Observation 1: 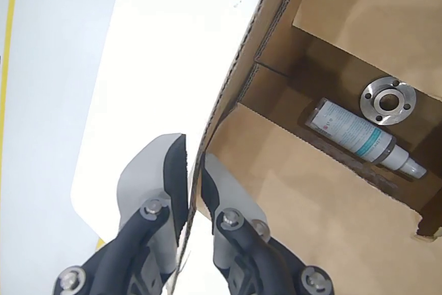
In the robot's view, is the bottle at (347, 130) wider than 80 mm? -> no
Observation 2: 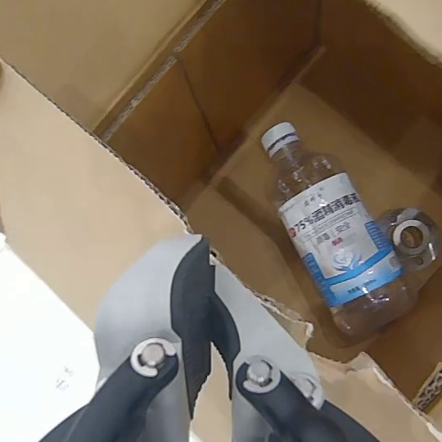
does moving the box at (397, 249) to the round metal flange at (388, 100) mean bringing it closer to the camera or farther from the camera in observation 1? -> farther
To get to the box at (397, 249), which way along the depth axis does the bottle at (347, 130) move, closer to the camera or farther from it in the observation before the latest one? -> closer
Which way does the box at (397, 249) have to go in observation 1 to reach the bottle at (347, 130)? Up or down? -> up
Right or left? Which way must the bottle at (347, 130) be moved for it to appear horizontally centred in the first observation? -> left
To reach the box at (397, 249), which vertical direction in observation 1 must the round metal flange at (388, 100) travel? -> down
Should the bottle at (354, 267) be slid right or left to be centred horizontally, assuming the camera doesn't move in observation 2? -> left
